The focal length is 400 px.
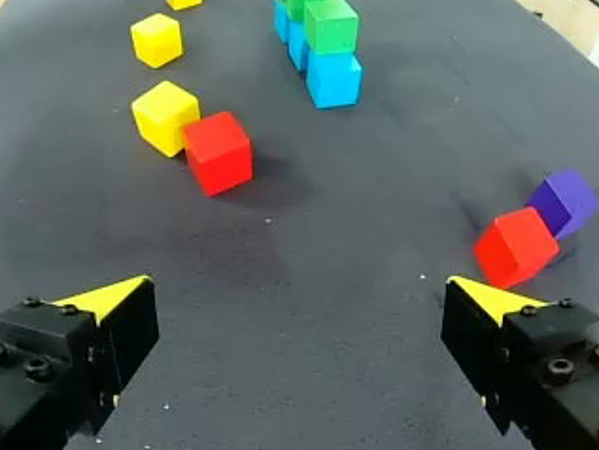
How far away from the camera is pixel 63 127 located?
0.25 m

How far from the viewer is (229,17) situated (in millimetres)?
334

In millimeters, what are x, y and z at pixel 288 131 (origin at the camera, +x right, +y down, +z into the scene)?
(-7, -59, 250)

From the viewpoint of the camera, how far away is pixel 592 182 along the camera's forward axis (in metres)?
0.23

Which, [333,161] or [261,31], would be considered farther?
[261,31]

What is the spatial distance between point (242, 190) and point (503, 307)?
165mm

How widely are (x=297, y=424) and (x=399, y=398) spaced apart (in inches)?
1.77

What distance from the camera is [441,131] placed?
253 mm

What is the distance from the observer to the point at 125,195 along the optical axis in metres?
0.22

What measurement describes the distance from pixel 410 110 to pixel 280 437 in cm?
22.2

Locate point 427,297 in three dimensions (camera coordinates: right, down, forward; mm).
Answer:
(62, 38, 189)

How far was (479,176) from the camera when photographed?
0.23 metres

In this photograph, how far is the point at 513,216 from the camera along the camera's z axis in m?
0.18

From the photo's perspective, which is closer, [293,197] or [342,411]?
[342,411]

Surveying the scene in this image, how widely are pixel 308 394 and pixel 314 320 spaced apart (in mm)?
36

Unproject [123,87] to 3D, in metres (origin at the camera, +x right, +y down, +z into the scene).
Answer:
(-0.137, -0.099, 0.273)

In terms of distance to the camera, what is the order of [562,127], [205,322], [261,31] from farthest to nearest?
[261,31], [562,127], [205,322]

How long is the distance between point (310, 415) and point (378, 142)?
0.549 feet

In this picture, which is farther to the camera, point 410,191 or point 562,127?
point 562,127

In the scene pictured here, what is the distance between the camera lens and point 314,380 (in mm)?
167

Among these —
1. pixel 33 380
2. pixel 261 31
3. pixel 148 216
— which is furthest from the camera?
pixel 261 31

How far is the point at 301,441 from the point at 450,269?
112 millimetres

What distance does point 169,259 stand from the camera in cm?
19.8
